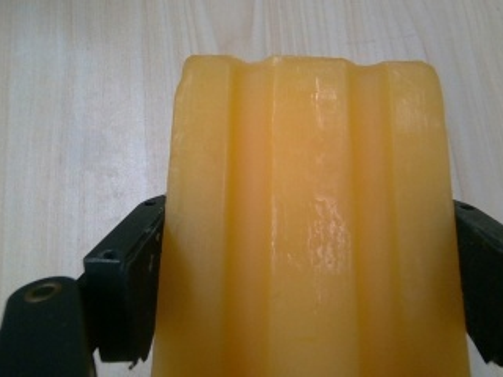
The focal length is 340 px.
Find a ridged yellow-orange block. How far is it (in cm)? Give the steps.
Location: (312, 286)
Edges: (167, 216), (451, 216)
Size in pixels = 451 - 167 = 284 px
Actual size: about 6.6 cm
Depth = focal length * actual size / size in pixels = 340 * 6.6 / 284 = 7.9 cm
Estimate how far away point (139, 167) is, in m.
0.204
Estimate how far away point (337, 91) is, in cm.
8.3
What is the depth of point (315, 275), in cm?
7.4
